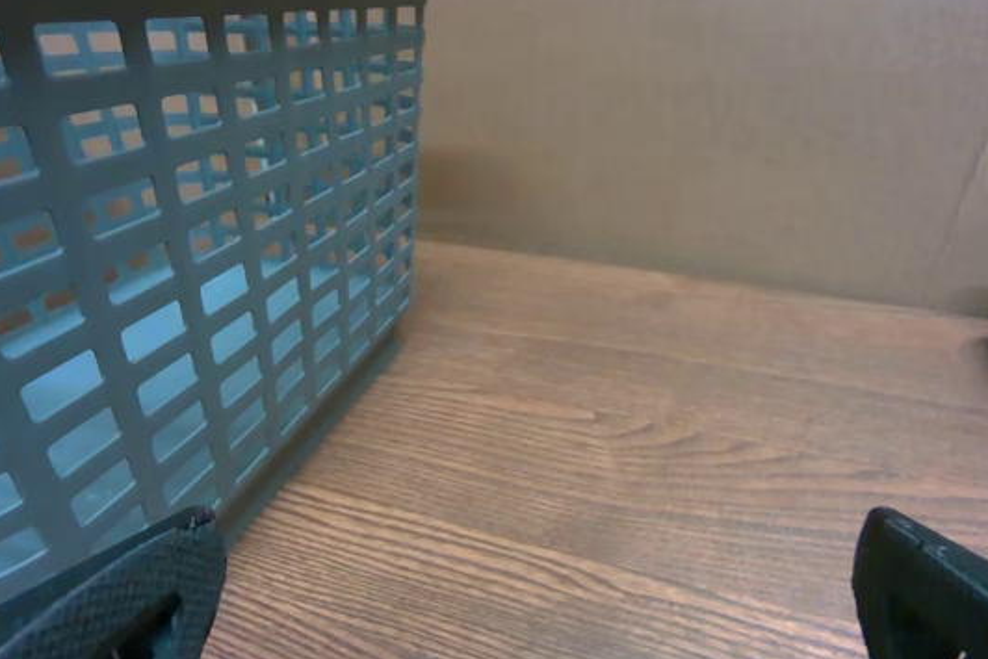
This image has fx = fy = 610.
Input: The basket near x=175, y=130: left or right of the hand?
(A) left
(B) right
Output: A
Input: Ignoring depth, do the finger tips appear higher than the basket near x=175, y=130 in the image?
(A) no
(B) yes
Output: A
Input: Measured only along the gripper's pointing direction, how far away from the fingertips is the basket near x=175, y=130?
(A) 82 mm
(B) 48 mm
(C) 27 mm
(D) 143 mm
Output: D
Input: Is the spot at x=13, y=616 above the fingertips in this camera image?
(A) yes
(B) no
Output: B
